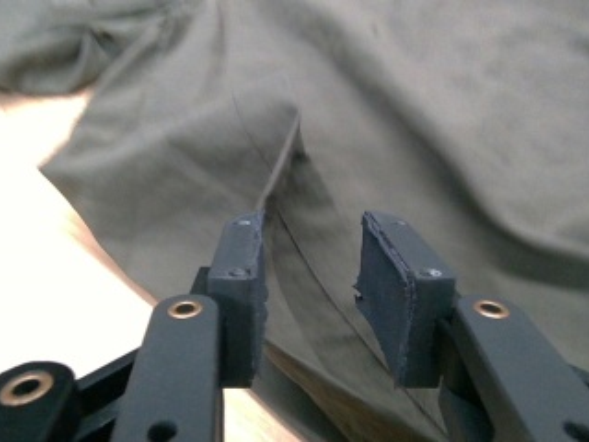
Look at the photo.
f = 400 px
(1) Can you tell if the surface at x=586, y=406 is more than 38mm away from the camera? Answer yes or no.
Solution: Yes.
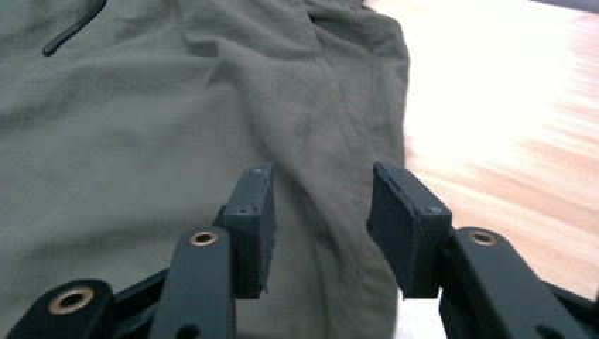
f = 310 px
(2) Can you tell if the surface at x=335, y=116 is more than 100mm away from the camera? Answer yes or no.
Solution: Yes.
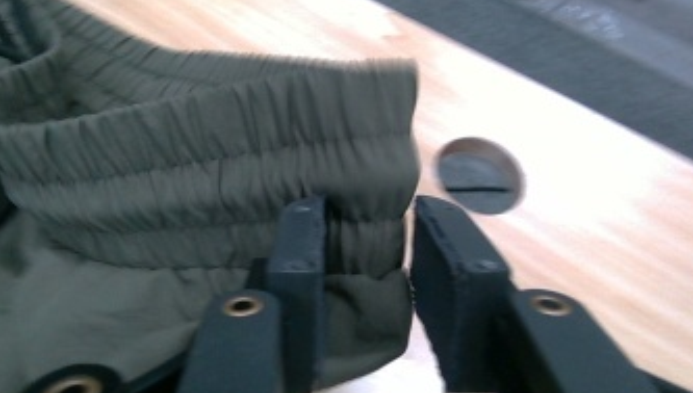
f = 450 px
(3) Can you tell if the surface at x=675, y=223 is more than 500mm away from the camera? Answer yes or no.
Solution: No.
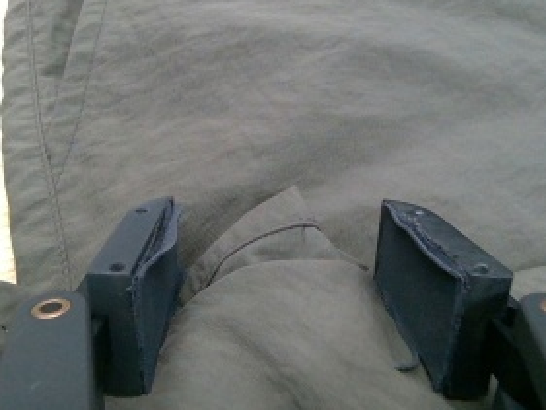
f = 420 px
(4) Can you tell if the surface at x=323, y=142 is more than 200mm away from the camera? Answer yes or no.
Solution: No.
